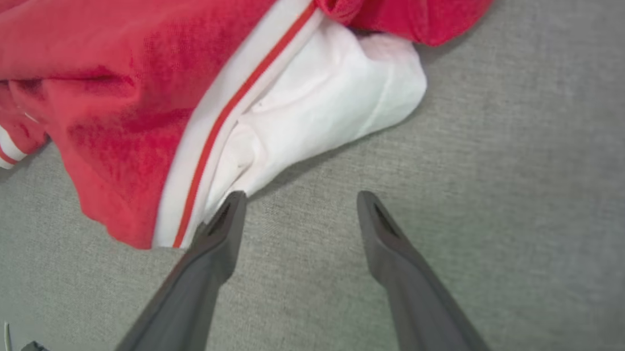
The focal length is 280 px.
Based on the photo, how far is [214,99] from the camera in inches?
4.31

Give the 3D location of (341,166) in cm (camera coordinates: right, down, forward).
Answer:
(1.3, -0.4, 12.8)

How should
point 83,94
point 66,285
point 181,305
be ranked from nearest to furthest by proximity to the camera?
1. point 181,305
2. point 83,94
3. point 66,285

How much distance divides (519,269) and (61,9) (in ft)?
0.72

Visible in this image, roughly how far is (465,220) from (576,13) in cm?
10.5

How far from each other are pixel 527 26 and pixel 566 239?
0.09m

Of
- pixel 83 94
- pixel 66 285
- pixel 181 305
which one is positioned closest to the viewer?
pixel 181 305

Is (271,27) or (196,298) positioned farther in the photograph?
(271,27)

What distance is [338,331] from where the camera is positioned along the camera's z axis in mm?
121

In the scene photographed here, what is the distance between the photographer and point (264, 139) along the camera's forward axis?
4.31 inches

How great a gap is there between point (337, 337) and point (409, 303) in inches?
2.65

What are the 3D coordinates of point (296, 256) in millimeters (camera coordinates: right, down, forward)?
(-7, 37, 127)

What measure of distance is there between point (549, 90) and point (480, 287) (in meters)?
0.09

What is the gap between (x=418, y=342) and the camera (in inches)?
2.43

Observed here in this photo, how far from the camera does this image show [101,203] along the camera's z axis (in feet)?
0.38

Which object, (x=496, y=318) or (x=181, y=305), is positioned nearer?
(x=181, y=305)

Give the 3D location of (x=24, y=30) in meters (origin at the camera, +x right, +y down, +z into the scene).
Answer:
(-0.127, -0.064, 0.110)

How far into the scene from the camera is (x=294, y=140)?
0.11 metres

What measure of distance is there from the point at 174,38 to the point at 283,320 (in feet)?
0.40

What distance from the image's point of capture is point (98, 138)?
0.10 metres

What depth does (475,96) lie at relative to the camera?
0.405 ft

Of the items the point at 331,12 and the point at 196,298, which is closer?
the point at 196,298

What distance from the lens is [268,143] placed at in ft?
0.36
